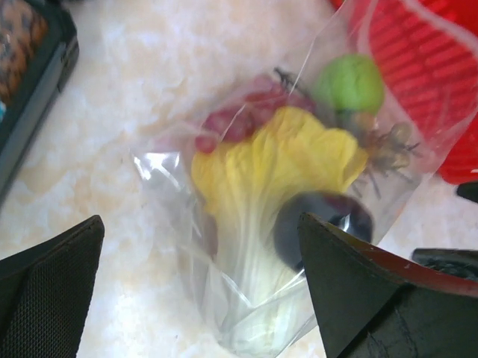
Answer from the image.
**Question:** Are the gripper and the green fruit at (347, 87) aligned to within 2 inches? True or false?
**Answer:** false

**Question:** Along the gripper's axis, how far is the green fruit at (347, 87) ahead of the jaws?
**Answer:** Approximately 18.2 centimeters.

